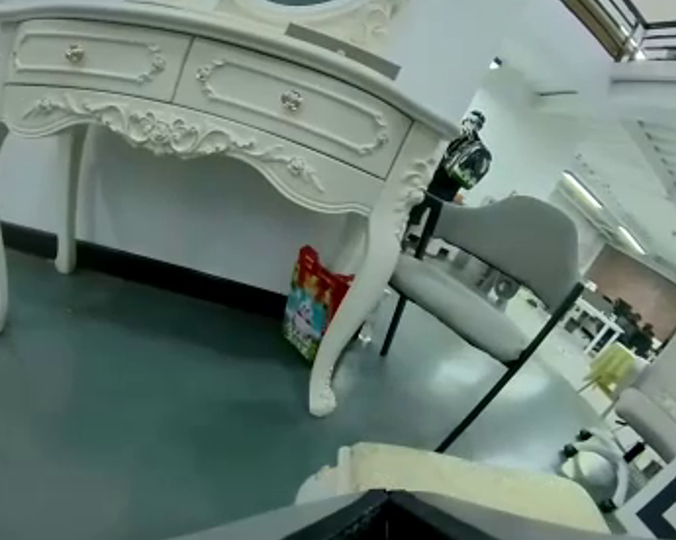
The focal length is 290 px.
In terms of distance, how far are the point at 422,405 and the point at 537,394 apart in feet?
3.388

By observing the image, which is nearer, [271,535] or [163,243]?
[271,535]

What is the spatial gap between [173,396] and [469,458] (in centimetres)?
89.5

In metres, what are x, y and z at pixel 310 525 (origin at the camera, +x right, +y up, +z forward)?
(-0.011, -0.072, 0.065)

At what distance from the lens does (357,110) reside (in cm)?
49.6

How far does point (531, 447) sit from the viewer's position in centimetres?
91.9

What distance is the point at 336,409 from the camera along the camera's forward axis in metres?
0.792

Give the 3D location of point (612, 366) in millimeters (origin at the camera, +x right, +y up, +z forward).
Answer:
(2465, -750, 1888)

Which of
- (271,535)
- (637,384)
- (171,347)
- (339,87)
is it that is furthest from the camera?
(637,384)

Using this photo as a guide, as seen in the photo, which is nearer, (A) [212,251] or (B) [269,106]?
(B) [269,106]

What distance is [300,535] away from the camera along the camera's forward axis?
59 millimetres

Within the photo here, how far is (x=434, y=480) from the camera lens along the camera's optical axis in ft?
0.671

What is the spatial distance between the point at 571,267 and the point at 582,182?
16.617ft

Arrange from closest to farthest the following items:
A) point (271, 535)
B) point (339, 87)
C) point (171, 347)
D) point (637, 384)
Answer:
point (271, 535)
point (339, 87)
point (171, 347)
point (637, 384)

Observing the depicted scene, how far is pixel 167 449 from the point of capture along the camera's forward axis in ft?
1.691

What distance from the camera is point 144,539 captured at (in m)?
0.333

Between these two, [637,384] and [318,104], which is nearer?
[318,104]

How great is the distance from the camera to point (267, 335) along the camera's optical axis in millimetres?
995

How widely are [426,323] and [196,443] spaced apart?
4.540ft

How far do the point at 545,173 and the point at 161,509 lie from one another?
5078mm

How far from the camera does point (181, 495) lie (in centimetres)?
43.4

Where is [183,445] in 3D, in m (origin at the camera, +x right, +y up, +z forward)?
(-0.348, -0.355, 0.537)

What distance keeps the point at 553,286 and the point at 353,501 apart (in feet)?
2.848
